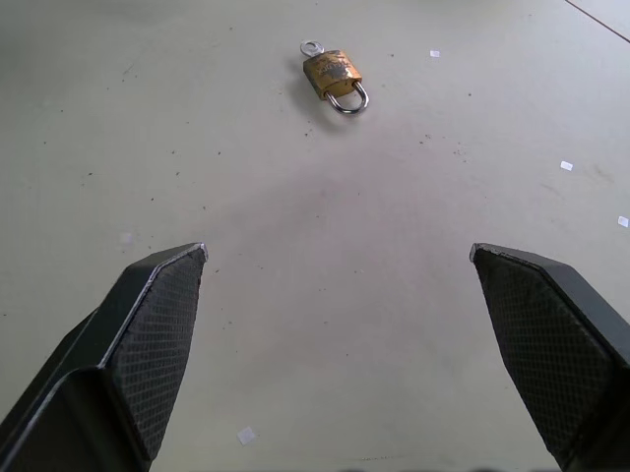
Distance from the padlock at x=333, y=74 to the surface at x=555, y=358, in inches? No need to be exact. Answer in JSON. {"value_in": 7}
Distance from the surface at x=134, y=426 to the surface at x=314, y=251, in inches? No need to be exact. Answer in JSON. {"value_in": 4}
Is the surface at x=565, y=355 nearer the camera than the padlock at x=333, y=74, or is it the reverse? Answer in JSON. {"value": "surface at x=565, y=355"}
Please estimate how far the surface at x=565, y=355 lies from the surface at x=370, y=144. I need it in inches. No need to be exact. Answer in JSON. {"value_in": 6}
Which lies at the greater depth: the surface at x=324, y=220 or the surface at x=555, y=358? Answer in JSON. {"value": "surface at x=324, y=220"}
The surface at x=314, y=251 is further than the surface at x=552, y=353 by how much, in inches? No need to be exact. Answer in JSON. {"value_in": 4}
